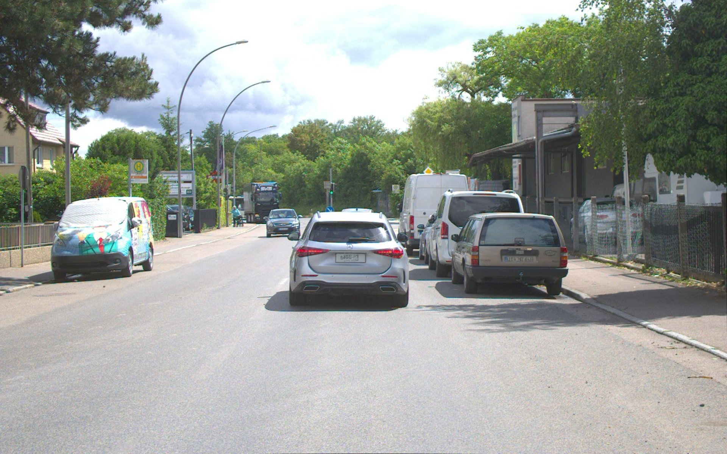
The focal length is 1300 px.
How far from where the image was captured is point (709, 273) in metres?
23.2

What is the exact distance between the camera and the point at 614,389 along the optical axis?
36.0 feet

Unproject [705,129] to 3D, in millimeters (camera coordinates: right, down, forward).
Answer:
(5113, -1366, 19237)

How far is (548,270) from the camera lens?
21.9 meters

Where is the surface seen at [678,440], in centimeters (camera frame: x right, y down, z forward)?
(212, 145, 865)

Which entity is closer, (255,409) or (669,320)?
(255,409)

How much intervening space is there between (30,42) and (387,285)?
11623 mm

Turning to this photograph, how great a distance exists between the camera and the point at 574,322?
58.1 feet

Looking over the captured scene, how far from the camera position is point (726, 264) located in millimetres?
22110

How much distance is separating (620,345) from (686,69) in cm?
692

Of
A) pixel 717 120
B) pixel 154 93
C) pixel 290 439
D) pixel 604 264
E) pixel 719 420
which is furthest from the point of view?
pixel 604 264

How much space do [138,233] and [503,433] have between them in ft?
70.4

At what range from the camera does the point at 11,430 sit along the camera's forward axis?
907cm

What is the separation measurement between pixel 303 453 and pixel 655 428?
8.63 feet

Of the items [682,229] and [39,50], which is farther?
[39,50]

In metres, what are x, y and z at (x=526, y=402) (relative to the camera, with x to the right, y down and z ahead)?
(1.30, 1.41, 10.23)

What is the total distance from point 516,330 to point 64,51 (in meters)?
13.7

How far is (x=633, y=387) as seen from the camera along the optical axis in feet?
36.7

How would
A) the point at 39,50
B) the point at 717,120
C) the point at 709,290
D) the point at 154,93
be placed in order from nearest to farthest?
the point at 717,120 → the point at 709,290 → the point at 39,50 → the point at 154,93

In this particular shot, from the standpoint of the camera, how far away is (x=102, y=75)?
27751 mm

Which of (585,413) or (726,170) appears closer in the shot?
(585,413)

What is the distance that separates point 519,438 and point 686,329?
27.1 ft

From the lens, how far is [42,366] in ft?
41.5
